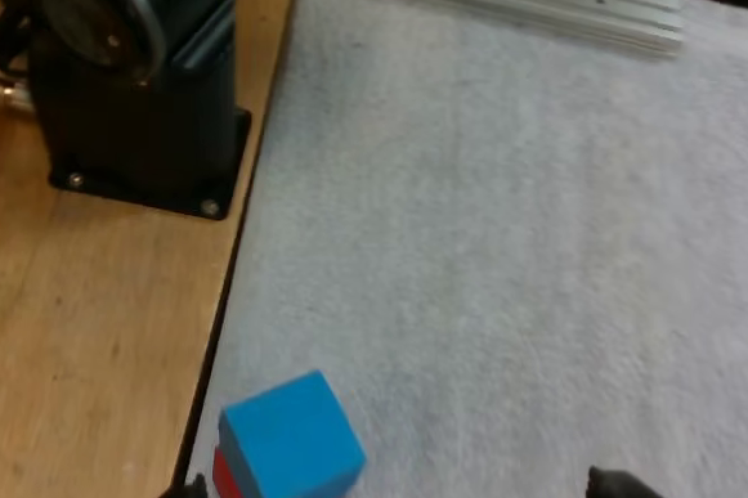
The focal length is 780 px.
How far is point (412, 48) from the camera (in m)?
0.49
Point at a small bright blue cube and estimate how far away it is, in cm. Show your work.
Position in the image: (292, 453)
Edge pixels: (235, 477), (349, 424)
Size in the image = sqrt((349 - 235)^2 + (477 - 424)^2) = 126 px
Real size ≈ 4.6 cm
Distance from the camera = focal length * real size / size in the image = 780 * 4.6 / 126 = 28.5 cm
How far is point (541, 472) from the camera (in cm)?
36.6
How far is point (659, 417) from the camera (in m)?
0.39
